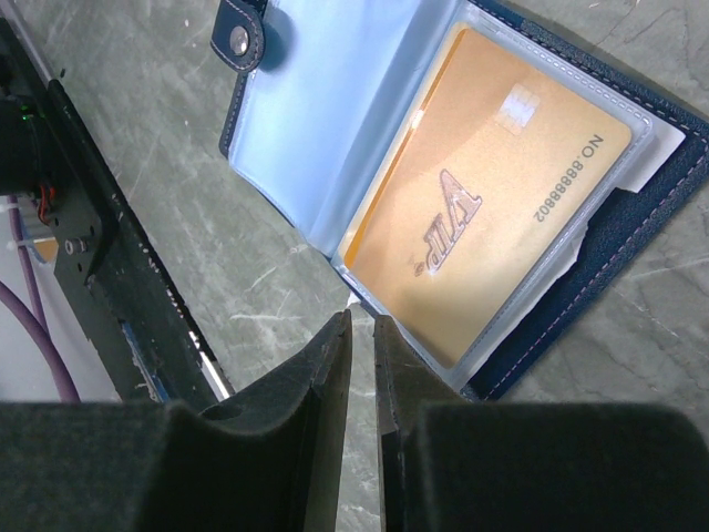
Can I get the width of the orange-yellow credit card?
Around 2.2 inches

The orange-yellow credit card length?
Around 3.4 inches

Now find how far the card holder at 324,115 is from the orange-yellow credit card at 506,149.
Around 2.6 inches

